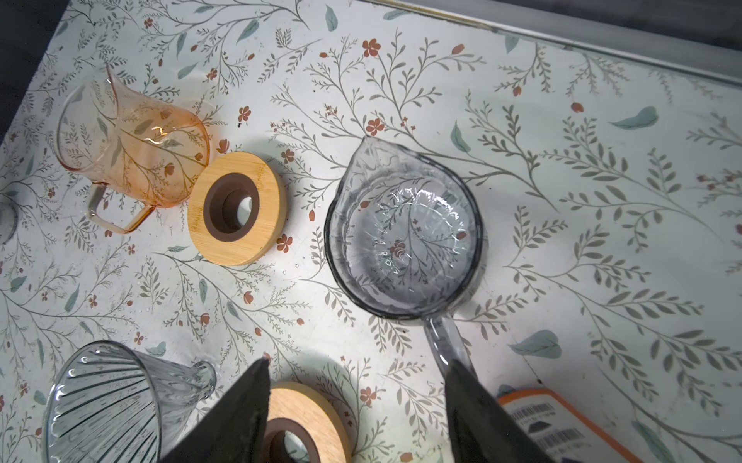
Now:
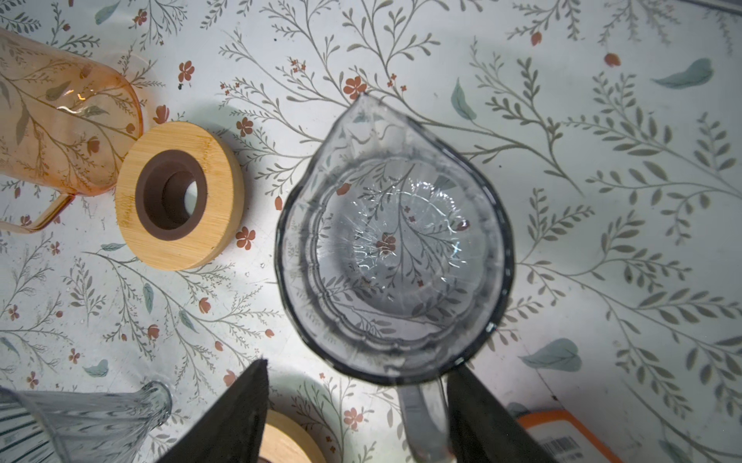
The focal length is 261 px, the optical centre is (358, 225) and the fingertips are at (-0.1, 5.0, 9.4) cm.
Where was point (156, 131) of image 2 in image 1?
[223, 158]
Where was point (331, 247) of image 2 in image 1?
[355, 250]
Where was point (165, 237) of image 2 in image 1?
[224, 239]
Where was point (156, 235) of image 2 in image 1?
[218, 237]
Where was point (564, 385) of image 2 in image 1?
[547, 370]
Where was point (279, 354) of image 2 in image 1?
[307, 339]
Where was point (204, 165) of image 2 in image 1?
[258, 184]
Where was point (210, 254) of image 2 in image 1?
[257, 255]
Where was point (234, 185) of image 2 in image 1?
[280, 200]
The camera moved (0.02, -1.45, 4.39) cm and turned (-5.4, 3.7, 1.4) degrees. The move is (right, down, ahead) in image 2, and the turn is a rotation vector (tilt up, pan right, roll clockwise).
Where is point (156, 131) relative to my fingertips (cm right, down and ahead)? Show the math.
In image 1: (223, 158)
Lens distortion: small
Without the rotation = (223, 158) rotated by (5.4, -3.7, -1.4) degrees = (194, 132)
Parallax in x = 194 - 156 = 38 px
Pixels from centre = 194 - 358 = -164 px
Depth = (focal length × move right - pixels from centre × move ahead) / parallax = (261 × 0.02 - (-164) × 4.39) / 38 = (5.22 - (-719.96)) / 38 = 725.18 / 38 = 19.1 cm
Right of the camera ≈ -14.8 cm
Down from the camera ≈ -6.5 cm
From the fingertips = (right, down, depth) - fingertips = (-14.8, -6.5, 19.1) - (-0.1, 5.0, 9.4) = (-14.7, -11.5, 9.7) cm
Between the fingers? no
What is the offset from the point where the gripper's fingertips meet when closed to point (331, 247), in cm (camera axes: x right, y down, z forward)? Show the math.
In image 1: (355, 250)
Lens distortion: small
Without the rotation = (355, 250) rotated by (5.4, -3.7, -1.4) degrees = (338, 226)
Parallax in y = 226 - 247 = -21 px
Pixels from centre = 226 - 225 = 1 px
Depth = (focal length × move down - pixels from centre × move ahead) / parallax = (261 × (-1.45) - 1 × 4.39) / (-21) = (-378.45 - 4.39) / (-21) = -382.84 / (-21) = 18.2 cm
Right of the camera = (x - centre x) × depth / focal length = (331 - 358) × 18.2 / 261 = -1.9 cm
Down from the camera = (y - centre y) × depth / focal length = (247 - 225) × 18.2 / 261 = 1.5 cm
From the fingertips = (right, down, depth) - fingertips = (-1.9, 1.5, 18.2) - (-0.1, 5.0, 9.4) = (-1.8, -3.5, 8.8) cm
Between the fingers? no
